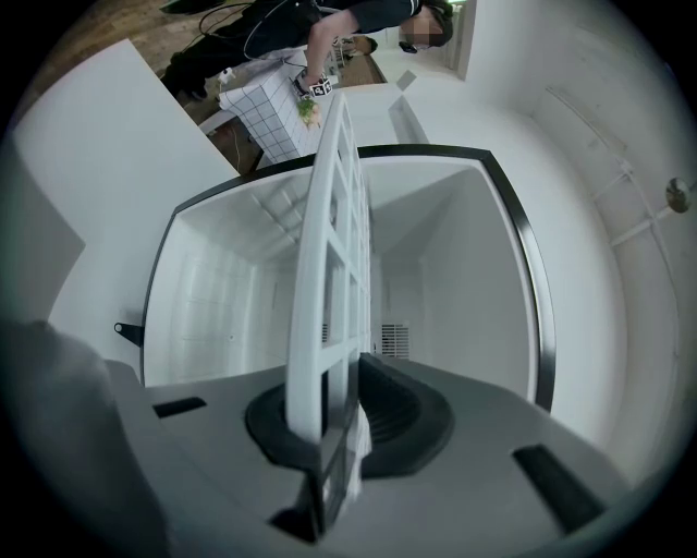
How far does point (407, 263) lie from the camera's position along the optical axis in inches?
8.83

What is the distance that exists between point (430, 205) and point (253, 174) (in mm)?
182

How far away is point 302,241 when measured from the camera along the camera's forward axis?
5.6 centimetres

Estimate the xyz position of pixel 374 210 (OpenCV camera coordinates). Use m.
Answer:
(0.023, -0.066, 0.161)

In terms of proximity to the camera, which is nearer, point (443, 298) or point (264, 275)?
point (443, 298)

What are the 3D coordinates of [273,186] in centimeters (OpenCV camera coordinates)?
(-7.3, -8.3, 13.5)

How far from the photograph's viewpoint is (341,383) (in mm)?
65

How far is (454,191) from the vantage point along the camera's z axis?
14.0 cm

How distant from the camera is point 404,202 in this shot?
6.05 inches

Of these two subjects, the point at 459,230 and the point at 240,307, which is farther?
the point at 240,307

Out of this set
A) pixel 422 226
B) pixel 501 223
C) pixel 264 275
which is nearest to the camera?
pixel 501 223

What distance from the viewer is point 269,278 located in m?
0.24

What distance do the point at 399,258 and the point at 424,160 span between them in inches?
5.14

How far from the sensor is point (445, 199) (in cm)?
14.8

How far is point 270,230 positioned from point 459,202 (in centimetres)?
20.9

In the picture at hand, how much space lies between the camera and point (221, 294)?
8.15 inches

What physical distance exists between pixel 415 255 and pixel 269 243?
198 mm

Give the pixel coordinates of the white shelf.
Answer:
[326,263]
